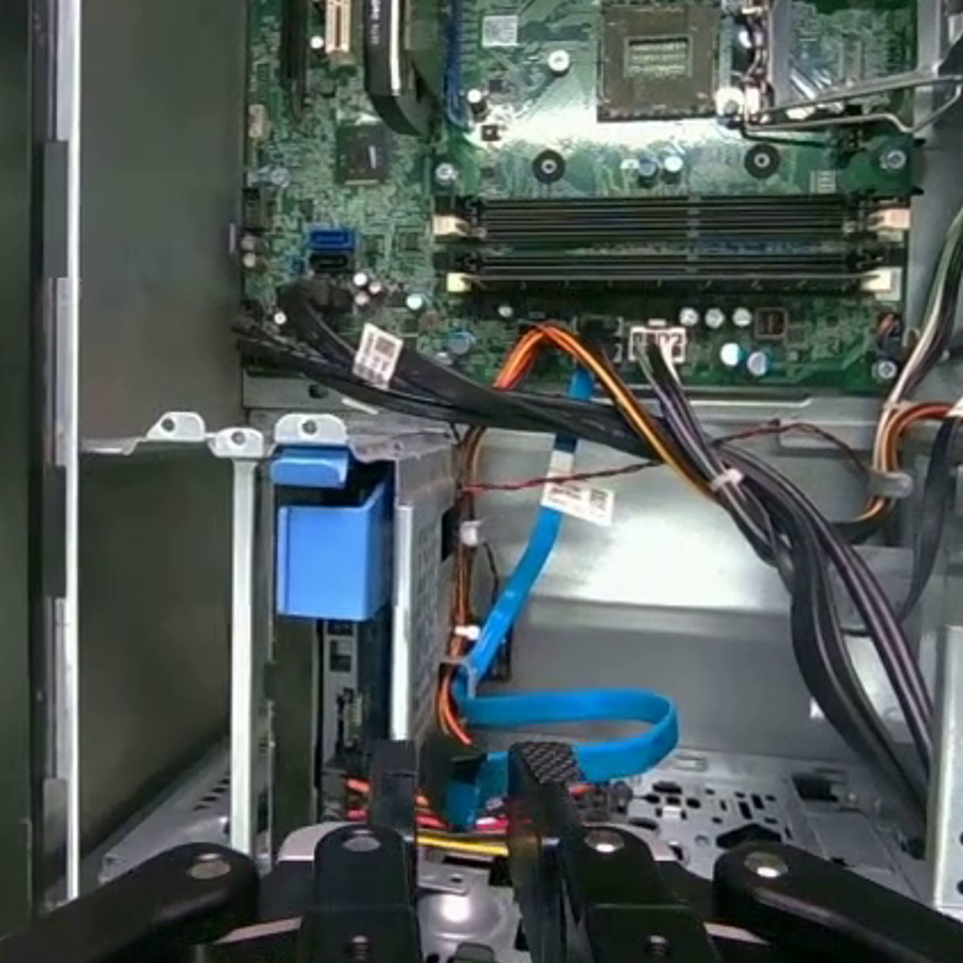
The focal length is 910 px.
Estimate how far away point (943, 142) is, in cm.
31.7
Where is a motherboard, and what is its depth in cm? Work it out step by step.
Position in the image: (513, 128)
Opposite edges: (247, 136), (911, 136)
Size in pixels = 911 - 247 = 664 px
Actual size ≈ 24.3 cm
Depth = focal length × actual size / size in pixels = 910 × 24.3 / 664 = 33.3 cm
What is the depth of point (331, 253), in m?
0.350
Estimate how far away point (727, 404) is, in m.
0.331
